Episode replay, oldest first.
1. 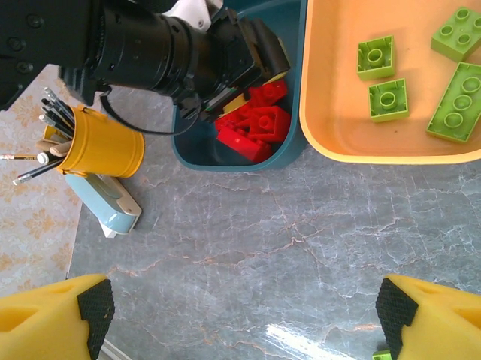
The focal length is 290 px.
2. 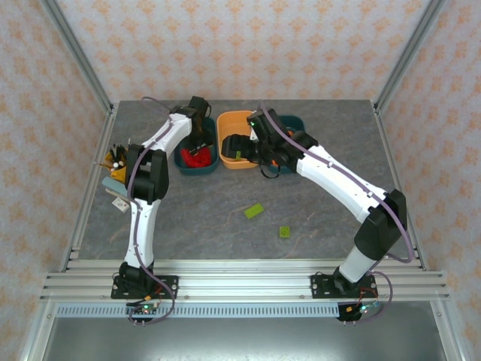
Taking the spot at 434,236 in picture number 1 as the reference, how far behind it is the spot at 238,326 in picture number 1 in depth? Depth difference is 9.4 centimetres.
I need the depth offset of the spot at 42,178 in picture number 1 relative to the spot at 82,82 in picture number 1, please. Around 38.6 centimetres deeper.
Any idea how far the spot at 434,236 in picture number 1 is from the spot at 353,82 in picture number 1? It comes to 16.9 centimetres.
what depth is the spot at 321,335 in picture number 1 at Its depth is about 29.8 centimetres.
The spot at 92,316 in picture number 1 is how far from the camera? Looks like 8.2 centimetres.
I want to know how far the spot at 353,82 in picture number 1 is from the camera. Roughly 30.7 centimetres from the viewpoint.
